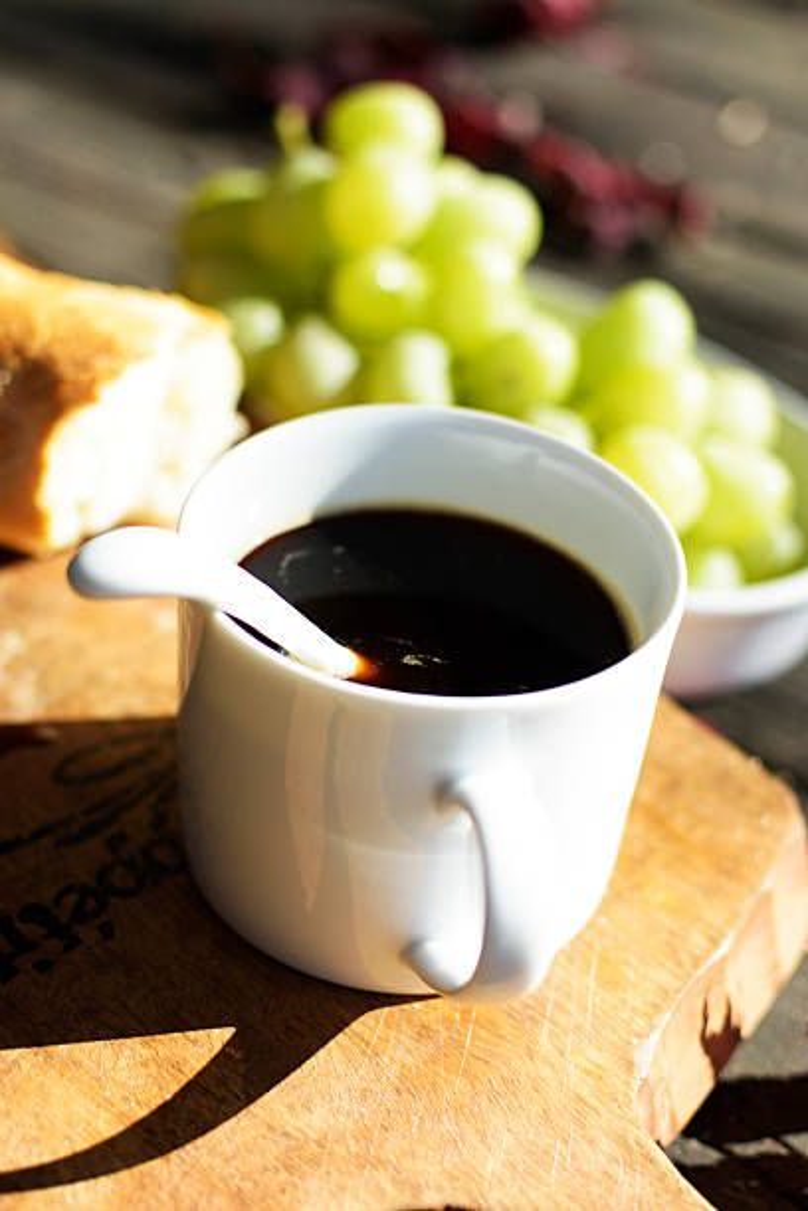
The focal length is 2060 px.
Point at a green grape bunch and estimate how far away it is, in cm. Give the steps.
Position in the image: (476, 325)
Endpoints: (208, 177), (803, 533)
Size in pixels = √((803 − 208)² + (533 − 177)²) = 693 px
Physical size ≈ 15.5 cm
Depth = focal length × physical size ÷ size in pixels = 2060 × 15.5 ÷ 693 = 46.1 cm
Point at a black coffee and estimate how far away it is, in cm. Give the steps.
Position in the image: (444, 600)
Endpoints: (246, 557), (626, 644)
Size in pixels = √((626 − 246)² + (644 − 557)²) = 390 px
Physical size ≈ 6.5 cm
Depth = focal length × physical size ÷ size in pixels = 2060 × 6.5 ÷ 390 = 34.3 cm
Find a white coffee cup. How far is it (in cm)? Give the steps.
Position in the image: (395, 766)
Endpoints: (383, 986), (454, 410)
Size in pixels = √((454 − 383)² + (986 − 410)²) = 580 px
Physical size ≈ 8.9 cm
Depth = focal length × physical size ÷ size in pixels = 2060 × 8.9 ÷ 580 = 31.6 cm
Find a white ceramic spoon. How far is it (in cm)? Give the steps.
Position in the image: (201, 584)
Endpoints: (86, 543), (359, 657)
Size in pixels = √((359 − 86)² + (657 − 543)²) = 296 px
Physical size ≈ 4.2 cm
Depth = focal length × physical size ÷ size in pixels = 2060 × 4.2 ÷ 296 = 29.2 cm
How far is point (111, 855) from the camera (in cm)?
35.3
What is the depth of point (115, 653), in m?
0.39
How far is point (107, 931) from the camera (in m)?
0.34
